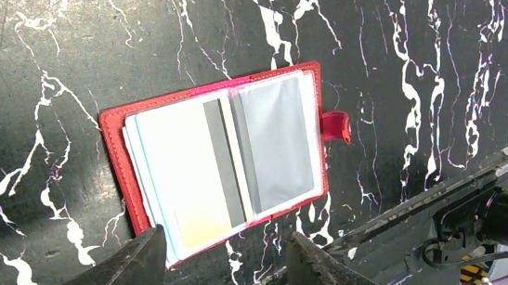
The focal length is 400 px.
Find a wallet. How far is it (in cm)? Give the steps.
Pixel: (215, 146)
Edge pixels: (212, 84), (256, 223)
Span in the image = sqrt((256 - 212)**2 + (223 - 84)**2) = 146 px
Real span ~ 9.9 cm
Distance from the camera = focal length * real span / span in the image = 400 * 9.9 / 146 = 27.1 cm
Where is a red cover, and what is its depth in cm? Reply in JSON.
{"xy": [333, 121], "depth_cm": 29.9}
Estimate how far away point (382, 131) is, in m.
0.355
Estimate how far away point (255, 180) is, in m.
0.277
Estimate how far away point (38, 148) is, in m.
0.211
